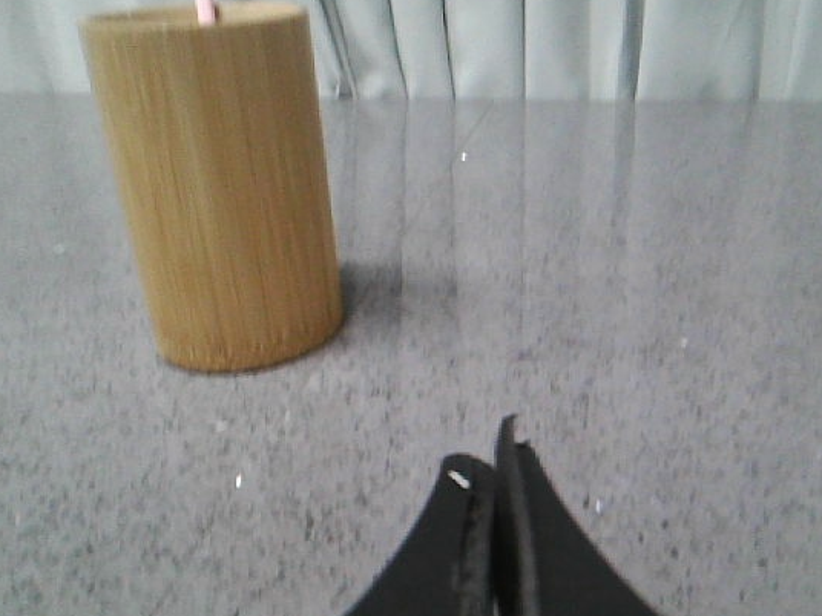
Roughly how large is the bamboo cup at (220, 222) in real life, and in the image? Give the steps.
Real size ≈ 15.1 cm
Endpoints: (191, 7), (241, 369)
Apparent size = √((241 - 191)² + (369 - 7)²) = 365 px
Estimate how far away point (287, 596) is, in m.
0.204
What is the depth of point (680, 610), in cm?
19.7
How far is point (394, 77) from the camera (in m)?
0.766
